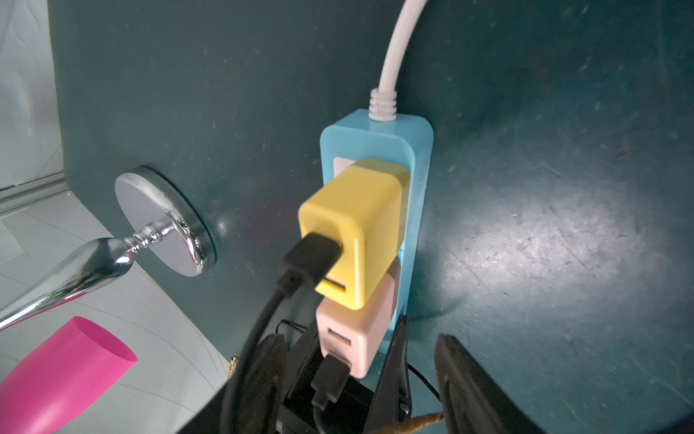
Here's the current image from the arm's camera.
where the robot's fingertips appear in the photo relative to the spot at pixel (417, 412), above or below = above
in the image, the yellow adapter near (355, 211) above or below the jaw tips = above
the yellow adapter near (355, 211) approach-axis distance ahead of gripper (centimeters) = 1.8
